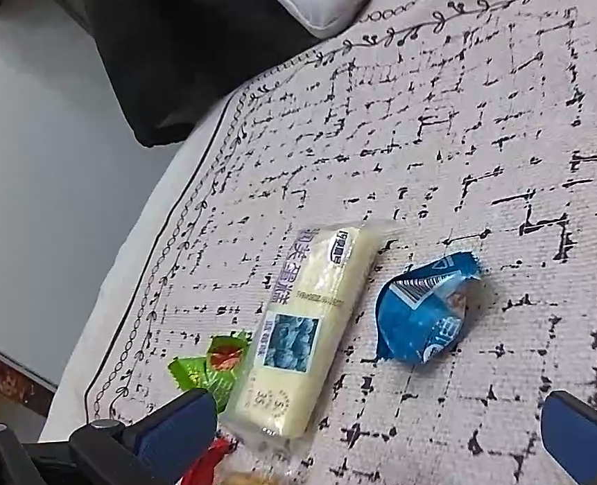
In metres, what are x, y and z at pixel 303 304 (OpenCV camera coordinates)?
(0.002, 0.031, 0.260)

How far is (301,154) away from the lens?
404 millimetres

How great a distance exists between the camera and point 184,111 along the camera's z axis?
0.624m

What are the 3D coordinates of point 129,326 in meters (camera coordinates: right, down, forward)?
(-0.159, 0.076, 0.462)

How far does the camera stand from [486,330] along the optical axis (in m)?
0.199

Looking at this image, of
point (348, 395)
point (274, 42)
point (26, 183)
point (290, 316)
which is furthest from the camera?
point (26, 183)

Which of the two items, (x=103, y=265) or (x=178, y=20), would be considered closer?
(x=178, y=20)

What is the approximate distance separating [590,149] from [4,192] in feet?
4.780

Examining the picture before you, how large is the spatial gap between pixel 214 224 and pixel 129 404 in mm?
167

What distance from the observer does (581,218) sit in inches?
7.53

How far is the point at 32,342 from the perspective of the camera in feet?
4.338

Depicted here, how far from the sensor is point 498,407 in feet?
0.572

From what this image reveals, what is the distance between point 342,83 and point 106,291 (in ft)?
1.111

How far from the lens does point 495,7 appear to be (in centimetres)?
33.0

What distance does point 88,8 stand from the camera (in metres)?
0.590

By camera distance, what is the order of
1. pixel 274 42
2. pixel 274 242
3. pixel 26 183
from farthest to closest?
pixel 26 183
pixel 274 42
pixel 274 242

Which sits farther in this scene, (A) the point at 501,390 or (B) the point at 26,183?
(B) the point at 26,183

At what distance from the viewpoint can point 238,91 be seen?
580 mm

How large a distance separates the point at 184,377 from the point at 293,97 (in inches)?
10.94

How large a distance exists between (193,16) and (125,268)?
286 mm

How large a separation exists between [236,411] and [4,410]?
7.804 ft

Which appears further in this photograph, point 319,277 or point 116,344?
point 116,344

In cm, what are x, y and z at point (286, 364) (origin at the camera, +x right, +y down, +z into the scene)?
(-0.7, 5.9, 24.8)
